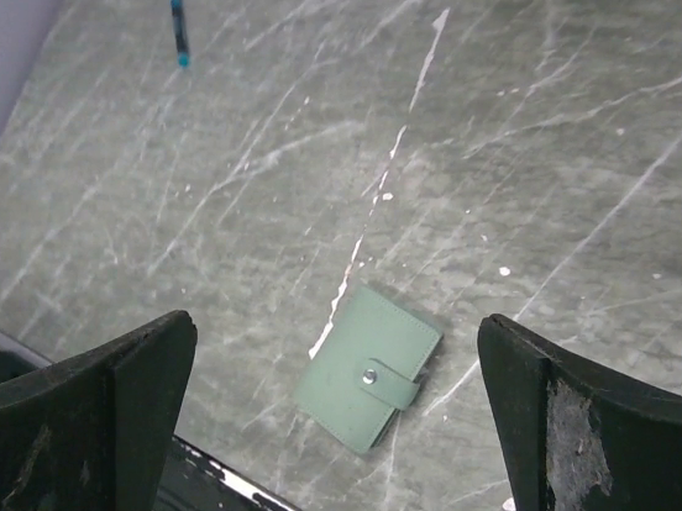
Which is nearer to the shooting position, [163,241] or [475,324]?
[475,324]

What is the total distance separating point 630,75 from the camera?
353 millimetres

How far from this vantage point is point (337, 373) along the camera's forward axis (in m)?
0.362

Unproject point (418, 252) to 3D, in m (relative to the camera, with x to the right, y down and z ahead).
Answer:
(0.061, -0.002, 0.381)

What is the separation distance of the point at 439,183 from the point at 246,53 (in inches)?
9.87

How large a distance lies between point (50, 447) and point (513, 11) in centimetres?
43.9

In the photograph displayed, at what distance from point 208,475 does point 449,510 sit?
19.9 cm

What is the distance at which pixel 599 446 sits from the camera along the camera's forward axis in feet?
0.244

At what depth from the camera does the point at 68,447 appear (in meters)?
0.084

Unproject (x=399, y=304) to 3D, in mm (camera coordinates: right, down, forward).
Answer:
(45, 38, 373)

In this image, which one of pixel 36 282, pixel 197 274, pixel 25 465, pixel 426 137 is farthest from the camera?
pixel 36 282

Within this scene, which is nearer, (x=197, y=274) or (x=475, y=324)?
(x=475, y=324)

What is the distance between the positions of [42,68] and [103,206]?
0.237 m

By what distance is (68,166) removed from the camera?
1.817 ft

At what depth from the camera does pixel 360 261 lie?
15.62 inches

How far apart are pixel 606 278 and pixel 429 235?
129 mm

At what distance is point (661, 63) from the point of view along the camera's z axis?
34.7 centimetres

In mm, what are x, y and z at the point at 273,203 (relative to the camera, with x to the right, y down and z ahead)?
(-60, -47, 440)

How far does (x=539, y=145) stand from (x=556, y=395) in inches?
12.47

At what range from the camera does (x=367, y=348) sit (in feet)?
1.172

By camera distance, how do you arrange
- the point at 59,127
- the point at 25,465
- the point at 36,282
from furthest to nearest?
1. the point at 59,127
2. the point at 36,282
3. the point at 25,465

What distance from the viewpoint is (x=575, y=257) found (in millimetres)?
337

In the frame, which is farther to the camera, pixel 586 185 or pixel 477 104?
pixel 477 104
